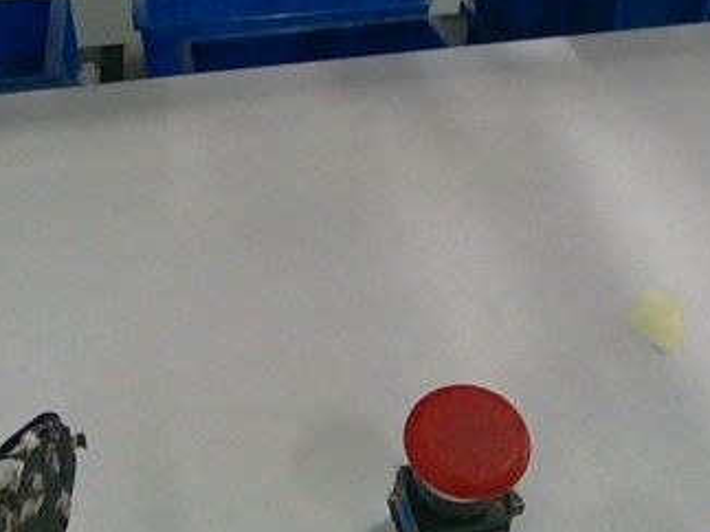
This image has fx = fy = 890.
Estimate how far pixel <108, 517> lies from the white table at <196, 242> in the physical scene. Use centimeters. Round it. Answer in a sentence. distance from the white table at <196, 242> to pixel <108, 517> is roughly 15cm
Quick sanity check: the white table at <196, 242> more than 60cm out from the camera? (Y/N) N
Report the depth value at the red button at <464, 478>. Use centimeters. Round it. Answer in a sentence. The estimated depth of the red button at <464, 478> from the camera is 26cm.
